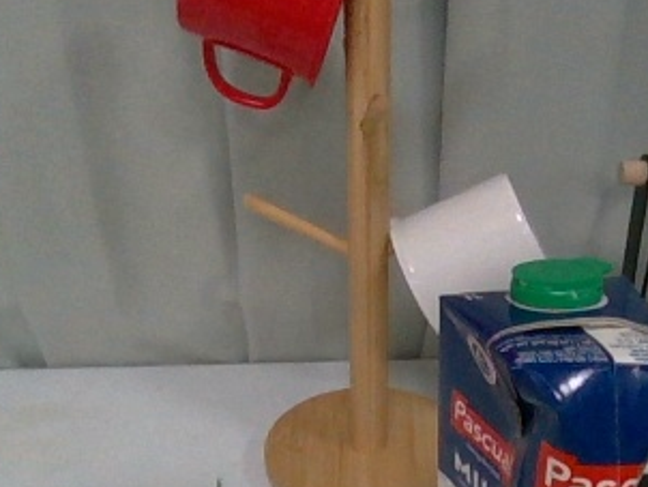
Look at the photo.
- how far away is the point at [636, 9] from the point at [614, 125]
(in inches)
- That's roughly 2.6 in.
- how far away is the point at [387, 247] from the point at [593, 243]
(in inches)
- That's roughly 7.1 in.
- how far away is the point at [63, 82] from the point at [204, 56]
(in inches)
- That's roughly 4.9 in.
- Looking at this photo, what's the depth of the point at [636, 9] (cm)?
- Approximately 49.1 cm.
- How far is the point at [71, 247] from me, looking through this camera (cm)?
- Roughly 55.2 cm from the viewpoint.
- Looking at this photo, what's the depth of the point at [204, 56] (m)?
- Looks like 0.415 m.
